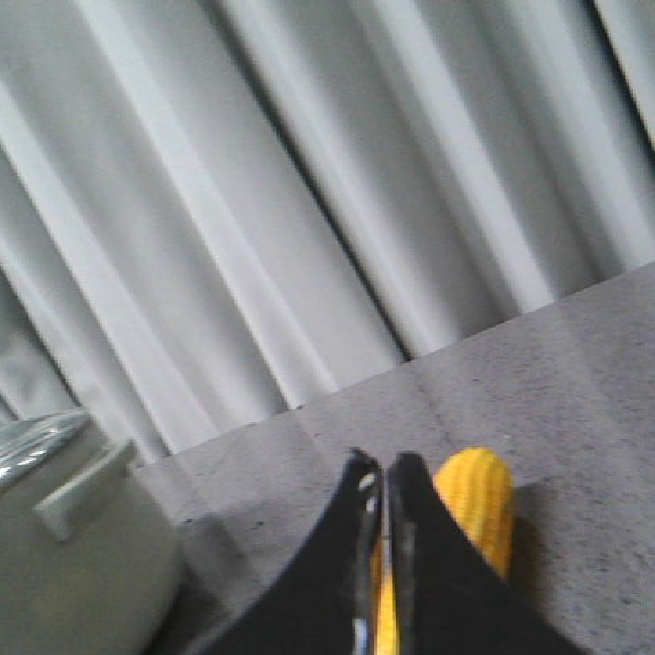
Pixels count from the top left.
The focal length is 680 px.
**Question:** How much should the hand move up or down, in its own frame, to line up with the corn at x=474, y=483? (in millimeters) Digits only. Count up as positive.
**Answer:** -123

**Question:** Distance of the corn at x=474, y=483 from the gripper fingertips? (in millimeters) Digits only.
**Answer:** 227

